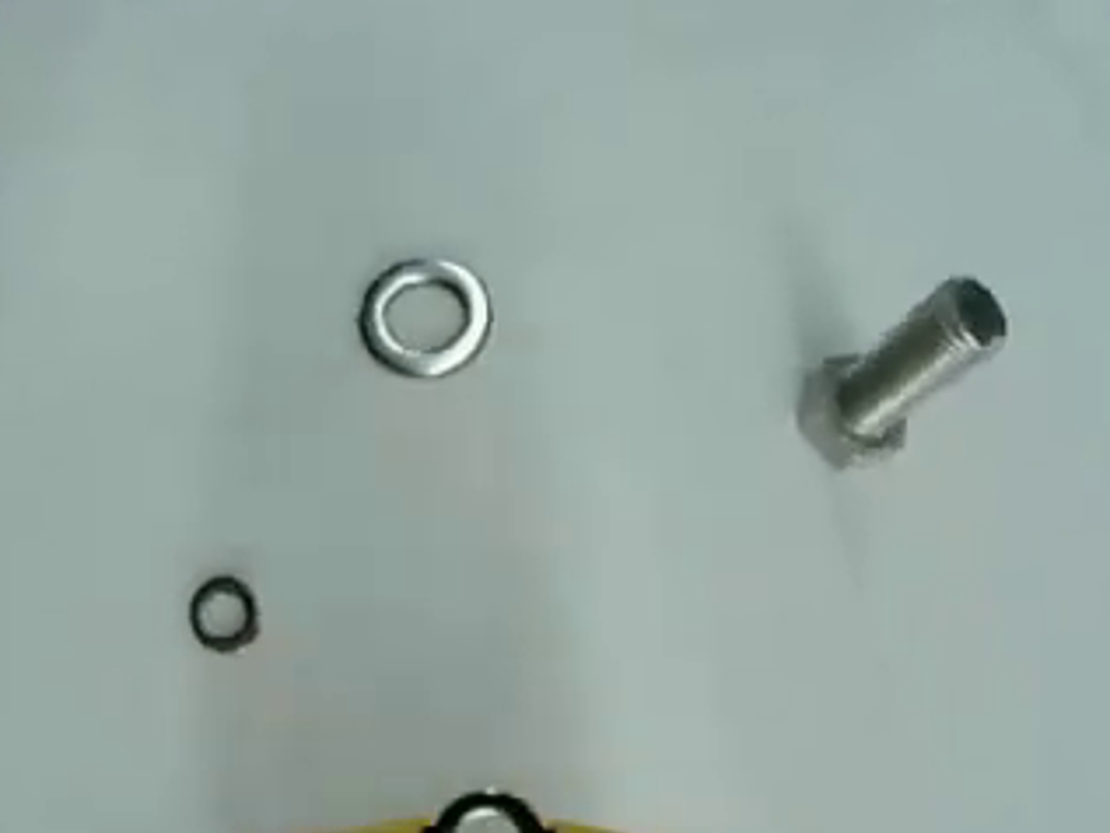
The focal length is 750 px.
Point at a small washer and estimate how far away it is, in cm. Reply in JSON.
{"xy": [425, 365], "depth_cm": 18.8}
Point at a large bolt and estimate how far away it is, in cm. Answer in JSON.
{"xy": [856, 404], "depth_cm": 16.6}
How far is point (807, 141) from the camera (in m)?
0.211
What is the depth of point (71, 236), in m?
0.202
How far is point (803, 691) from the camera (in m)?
0.168
